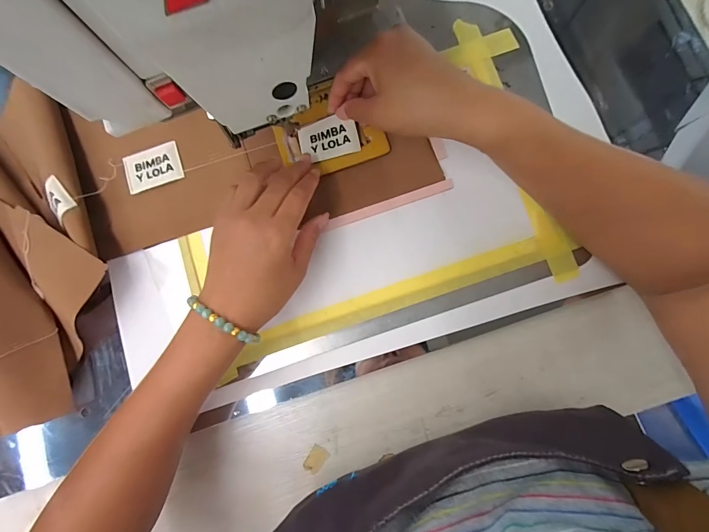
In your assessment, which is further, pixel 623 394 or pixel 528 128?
pixel 623 394

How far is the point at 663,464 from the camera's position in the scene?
17.2cm

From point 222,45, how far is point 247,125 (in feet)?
0.250

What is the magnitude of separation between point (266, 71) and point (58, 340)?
31.8 cm

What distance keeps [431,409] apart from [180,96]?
12.88 inches

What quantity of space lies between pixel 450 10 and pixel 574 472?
0.420m

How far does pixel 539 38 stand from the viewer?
0.341m

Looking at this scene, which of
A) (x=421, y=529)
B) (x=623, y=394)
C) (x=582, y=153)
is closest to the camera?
(x=421, y=529)

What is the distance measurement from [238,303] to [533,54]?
37.5 centimetres

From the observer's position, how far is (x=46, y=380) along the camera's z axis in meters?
0.307

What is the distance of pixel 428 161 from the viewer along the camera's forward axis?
0.330m

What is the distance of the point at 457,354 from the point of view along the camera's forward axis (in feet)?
1.065

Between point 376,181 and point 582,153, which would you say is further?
point 376,181

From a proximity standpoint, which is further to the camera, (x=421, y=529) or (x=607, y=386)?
(x=607, y=386)

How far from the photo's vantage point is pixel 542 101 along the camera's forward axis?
0.333 meters

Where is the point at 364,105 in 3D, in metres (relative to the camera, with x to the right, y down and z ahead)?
(0.009, -0.138, 0.286)

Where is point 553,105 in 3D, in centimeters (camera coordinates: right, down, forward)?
(19.7, -15.9, 33.0)

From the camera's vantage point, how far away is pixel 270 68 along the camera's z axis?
21.0cm

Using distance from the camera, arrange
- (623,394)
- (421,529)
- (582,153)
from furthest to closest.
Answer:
(623,394)
(582,153)
(421,529)

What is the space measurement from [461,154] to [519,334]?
0.184 meters

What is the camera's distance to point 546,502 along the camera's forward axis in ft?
0.598

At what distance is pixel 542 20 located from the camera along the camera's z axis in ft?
1.123

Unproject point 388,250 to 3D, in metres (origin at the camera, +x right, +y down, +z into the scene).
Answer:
(0.033, -0.015, 0.321)
